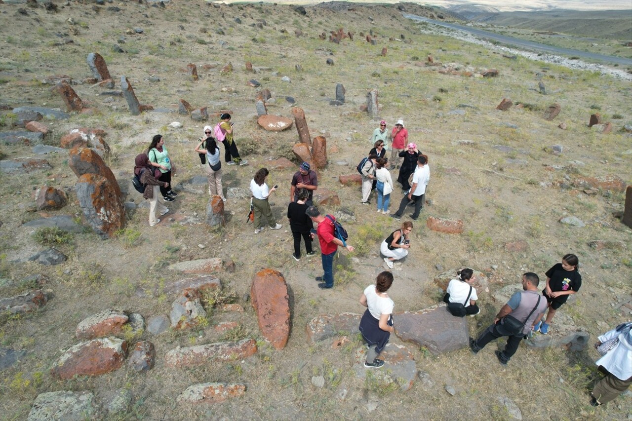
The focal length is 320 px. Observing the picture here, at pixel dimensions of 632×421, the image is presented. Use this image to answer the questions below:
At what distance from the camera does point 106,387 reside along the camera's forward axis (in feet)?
14.2

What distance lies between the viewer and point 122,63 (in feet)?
67.1

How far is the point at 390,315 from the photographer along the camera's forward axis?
431 centimetres

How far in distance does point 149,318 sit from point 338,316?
10.3 ft

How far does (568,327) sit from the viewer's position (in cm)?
550

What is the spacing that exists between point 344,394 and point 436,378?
1431mm

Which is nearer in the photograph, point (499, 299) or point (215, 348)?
point (215, 348)

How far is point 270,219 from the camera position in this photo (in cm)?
751

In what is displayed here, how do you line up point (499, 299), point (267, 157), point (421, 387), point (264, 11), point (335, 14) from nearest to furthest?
point (421, 387) → point (499, 299) → point (267, 157) → point (264, 11) → point (335, 14)

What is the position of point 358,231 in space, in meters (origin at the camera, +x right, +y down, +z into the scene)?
(1.02, 0.50, 7.81)

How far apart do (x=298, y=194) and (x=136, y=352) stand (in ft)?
11.6

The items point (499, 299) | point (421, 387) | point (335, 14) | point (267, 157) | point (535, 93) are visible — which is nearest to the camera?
point (421, 387)

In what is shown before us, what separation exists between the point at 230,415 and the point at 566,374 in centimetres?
509

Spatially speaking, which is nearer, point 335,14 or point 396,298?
point 396,298

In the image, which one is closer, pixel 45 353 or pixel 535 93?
pixel 45 353

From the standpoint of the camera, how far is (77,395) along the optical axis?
4.14 meters

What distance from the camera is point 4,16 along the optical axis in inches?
902

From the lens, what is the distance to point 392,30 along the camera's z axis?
161ft

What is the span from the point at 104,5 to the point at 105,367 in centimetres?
3653

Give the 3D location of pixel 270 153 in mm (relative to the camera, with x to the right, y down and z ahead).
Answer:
(-1597, -2007, 11469)

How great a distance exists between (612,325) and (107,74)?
21955 mm

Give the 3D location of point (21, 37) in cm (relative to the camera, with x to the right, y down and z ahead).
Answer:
(-1937, -1137, 2134)

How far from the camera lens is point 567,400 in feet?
15.5
